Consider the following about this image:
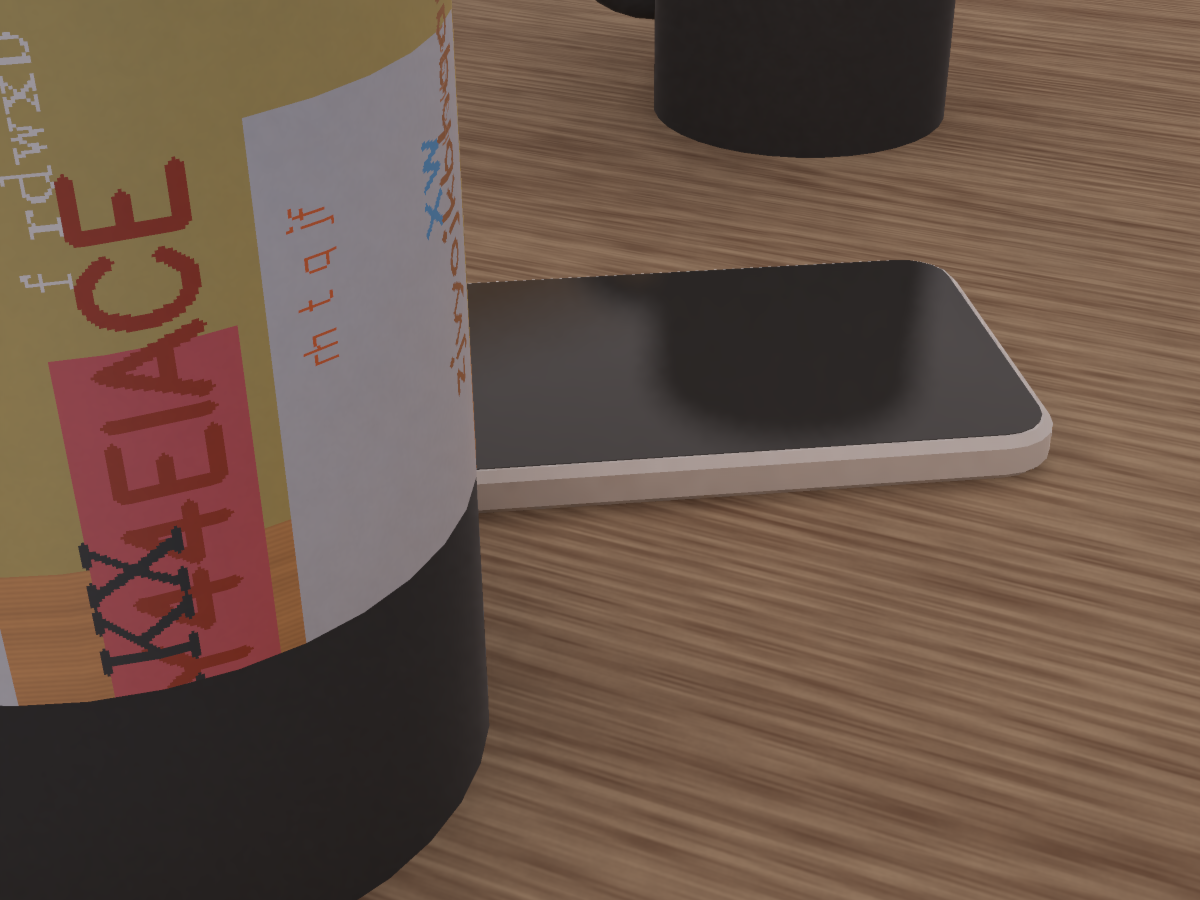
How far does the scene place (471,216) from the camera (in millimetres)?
379

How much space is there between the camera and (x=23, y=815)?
176mm

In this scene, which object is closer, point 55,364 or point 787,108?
point 55,364

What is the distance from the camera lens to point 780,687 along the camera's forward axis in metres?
0.233

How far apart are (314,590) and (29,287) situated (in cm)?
4.6

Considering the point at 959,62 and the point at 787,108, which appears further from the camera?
the point at 959,62

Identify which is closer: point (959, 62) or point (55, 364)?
point (55, 364)

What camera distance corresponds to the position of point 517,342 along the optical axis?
306 mm

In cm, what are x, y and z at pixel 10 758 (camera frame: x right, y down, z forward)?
(-6.1, 3.2, 17.2)

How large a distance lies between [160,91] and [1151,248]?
0.270m

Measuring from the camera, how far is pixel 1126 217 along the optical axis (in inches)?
14.77

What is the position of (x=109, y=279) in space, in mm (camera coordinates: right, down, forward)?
(-44, -15, 148)

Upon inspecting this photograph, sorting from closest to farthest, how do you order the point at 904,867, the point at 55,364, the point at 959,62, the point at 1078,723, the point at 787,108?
the point at 55,364
the point at 904,867
the point at 1078,723
the point at 787,108
the point at 959,62

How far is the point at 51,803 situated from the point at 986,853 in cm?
11.0

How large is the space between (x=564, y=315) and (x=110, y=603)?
0.534 ft

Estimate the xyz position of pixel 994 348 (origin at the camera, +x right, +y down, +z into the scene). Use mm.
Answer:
(72, -18, 303)

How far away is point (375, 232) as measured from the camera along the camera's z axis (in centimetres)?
16.4

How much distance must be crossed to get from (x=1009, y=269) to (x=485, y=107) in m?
0.157

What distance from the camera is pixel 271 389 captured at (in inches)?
6.33

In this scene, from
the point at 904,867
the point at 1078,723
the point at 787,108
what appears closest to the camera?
the point at 904,867

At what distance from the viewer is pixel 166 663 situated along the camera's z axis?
0.555ft

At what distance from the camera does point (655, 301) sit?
32.1cm

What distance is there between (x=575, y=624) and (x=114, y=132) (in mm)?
123
